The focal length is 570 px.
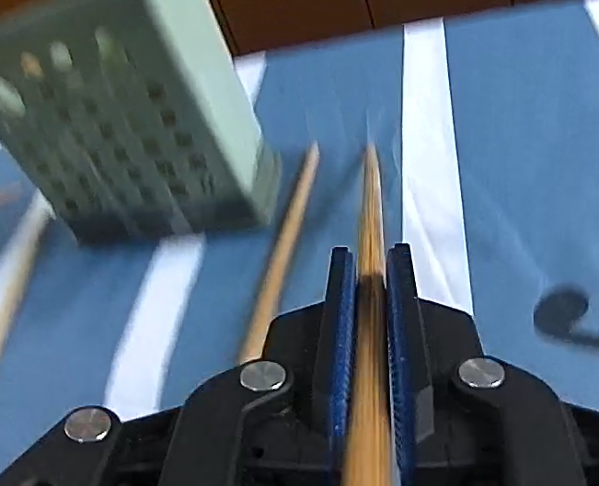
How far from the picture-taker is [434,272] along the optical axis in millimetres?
236

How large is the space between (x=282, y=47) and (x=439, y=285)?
53.67 inches

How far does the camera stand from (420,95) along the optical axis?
32.1 cm

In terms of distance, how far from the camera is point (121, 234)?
31.1cm

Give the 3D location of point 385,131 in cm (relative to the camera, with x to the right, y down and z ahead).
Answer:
(4.7, -6.1, 30.7)

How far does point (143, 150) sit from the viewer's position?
26.0 cm

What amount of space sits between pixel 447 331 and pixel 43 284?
28.5 cm

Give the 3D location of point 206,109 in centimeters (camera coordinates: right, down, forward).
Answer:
(-4.1, -5.6, 24.0)

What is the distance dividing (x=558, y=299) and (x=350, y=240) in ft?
0.33

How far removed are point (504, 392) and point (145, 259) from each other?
25.5 cm

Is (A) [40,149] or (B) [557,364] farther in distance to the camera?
(A) [40,149]

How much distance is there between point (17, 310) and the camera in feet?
1.01

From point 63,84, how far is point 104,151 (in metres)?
0.04

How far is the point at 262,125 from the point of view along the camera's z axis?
0.35 meters

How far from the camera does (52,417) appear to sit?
0.25 m

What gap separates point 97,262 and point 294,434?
26.6cm

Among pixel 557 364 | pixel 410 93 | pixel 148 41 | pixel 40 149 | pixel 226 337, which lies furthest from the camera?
pixel 410 93

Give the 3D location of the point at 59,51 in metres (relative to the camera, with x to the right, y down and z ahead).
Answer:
(-0.105, -0.076, 0.219)

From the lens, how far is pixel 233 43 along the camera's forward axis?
1478mm

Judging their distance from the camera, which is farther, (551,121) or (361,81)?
(361,81)

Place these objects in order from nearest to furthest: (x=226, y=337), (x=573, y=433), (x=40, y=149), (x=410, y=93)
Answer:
1. (x=573, y=433)
2. (x=226, y=337)
3. (x=40, y=149)
4. (x=410, y=93)

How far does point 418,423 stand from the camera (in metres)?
0.07

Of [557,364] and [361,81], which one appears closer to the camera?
[557,364]
